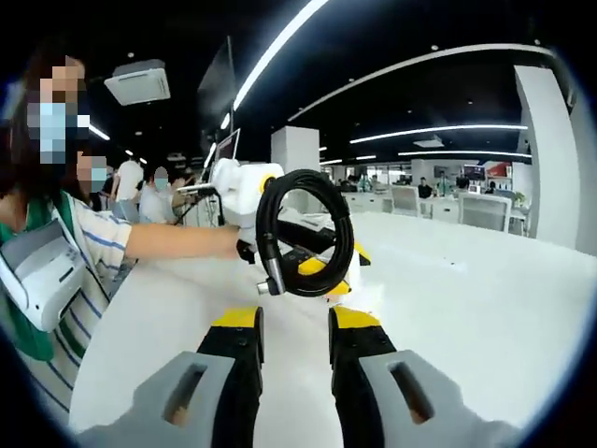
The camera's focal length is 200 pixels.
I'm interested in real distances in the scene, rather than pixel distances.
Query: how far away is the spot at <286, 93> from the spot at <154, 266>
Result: The straight-line distance between the spot at <154, 266> and the spot at <286, 93> is 391 cm.
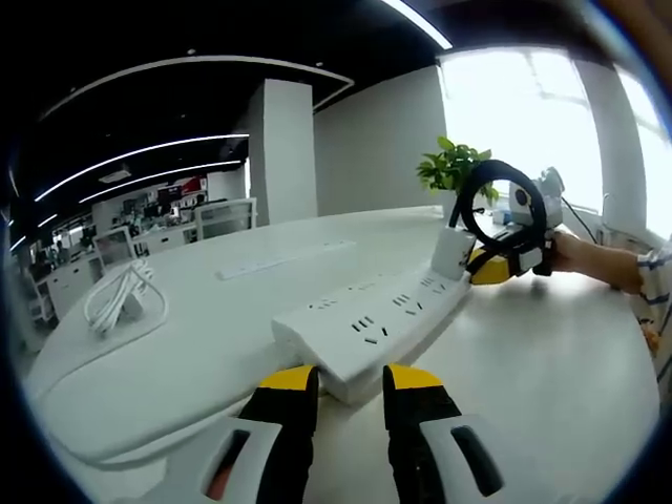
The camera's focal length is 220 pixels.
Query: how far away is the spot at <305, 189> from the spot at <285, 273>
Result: The straight-line distance between the spot at <285, 273> and the spot at <305, 189> is 273 cm.
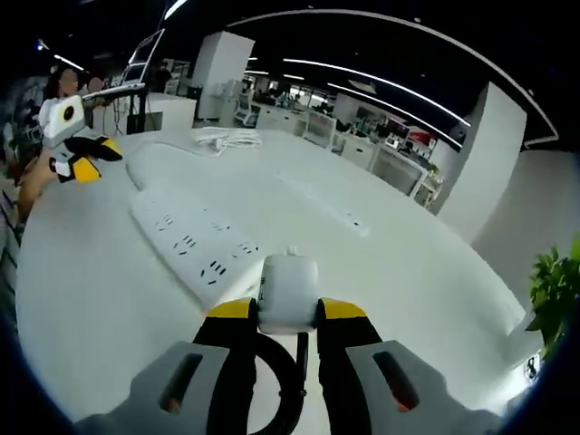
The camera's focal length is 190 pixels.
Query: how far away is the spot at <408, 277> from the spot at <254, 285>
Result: The straight-line distance between the spot at <254, 285> and the spot at <408, 277> is 28 cm.
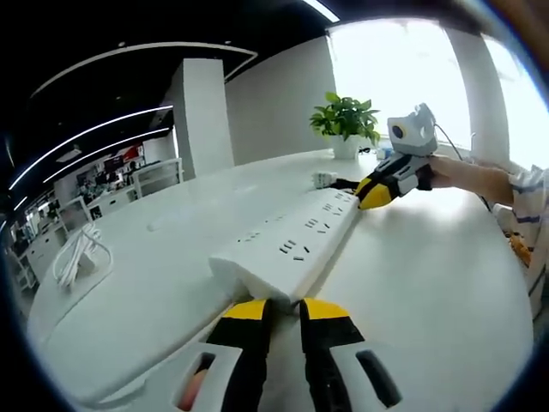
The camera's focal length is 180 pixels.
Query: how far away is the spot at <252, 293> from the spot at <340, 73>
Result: The straight-line distance between the spot at <340, 73> and the spot at <252, 293> is 272 cm.
